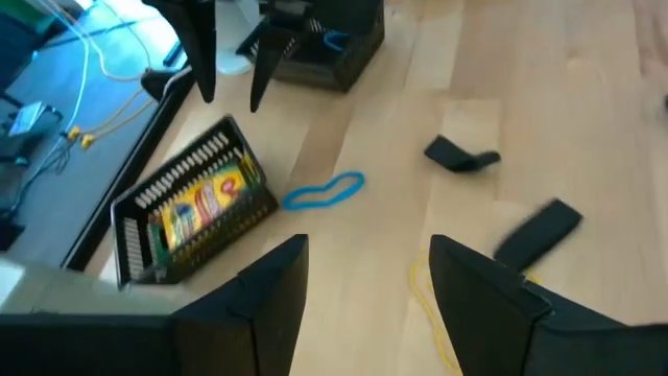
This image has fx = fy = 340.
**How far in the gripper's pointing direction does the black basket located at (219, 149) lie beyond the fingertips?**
~0.252 m

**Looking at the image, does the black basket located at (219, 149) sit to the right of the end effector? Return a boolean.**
false

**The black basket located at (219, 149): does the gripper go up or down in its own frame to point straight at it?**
down

